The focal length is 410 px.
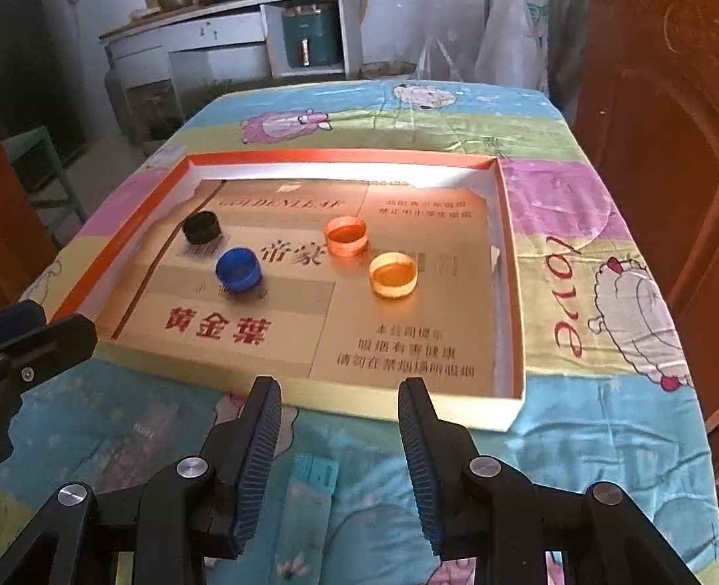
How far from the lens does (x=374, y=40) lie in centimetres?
178.1

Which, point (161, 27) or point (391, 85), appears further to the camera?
point (161, 27)

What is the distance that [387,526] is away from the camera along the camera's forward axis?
0.167 m

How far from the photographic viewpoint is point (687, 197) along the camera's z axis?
1.589ft

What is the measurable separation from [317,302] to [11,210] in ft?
1.013

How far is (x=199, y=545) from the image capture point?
0.065m

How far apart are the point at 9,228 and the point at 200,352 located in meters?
0.248

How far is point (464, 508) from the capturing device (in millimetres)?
74

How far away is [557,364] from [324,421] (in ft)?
0.448

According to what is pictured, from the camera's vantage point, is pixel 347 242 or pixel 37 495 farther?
pixel 347 242

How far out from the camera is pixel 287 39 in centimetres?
151.6

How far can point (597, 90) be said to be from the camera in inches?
30.28

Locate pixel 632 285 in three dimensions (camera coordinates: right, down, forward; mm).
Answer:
(202, -4, 257)

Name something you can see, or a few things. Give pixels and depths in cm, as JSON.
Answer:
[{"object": "pale green sachet", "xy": [301, 533], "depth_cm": 15.9}, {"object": "blue cap", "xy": [237, 268], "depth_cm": 26.9}, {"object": "dark orange cap", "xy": [346, 236], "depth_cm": 29.3}, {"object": "shallow orange-rimmed box lid", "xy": [509, 292], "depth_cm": 23.5}, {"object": "black cap", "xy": [203, 228], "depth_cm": 30.1}, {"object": "lighter orange cap", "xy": [393, 275], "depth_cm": 26.2}]

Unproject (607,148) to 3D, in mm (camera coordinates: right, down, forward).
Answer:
(561, -316, 763)

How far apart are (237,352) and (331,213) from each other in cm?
14.0

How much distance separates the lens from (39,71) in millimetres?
1742

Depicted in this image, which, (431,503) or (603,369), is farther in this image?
(603,369)
